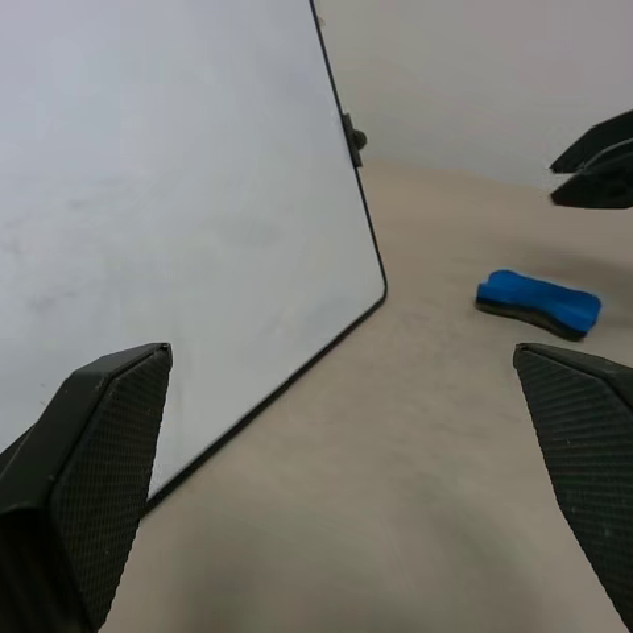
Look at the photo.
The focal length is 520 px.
For the whiteboard versus the eraser, the deeper object is the eraser.
The true length of the eraser, not its pixel size, is 2.8 inches.
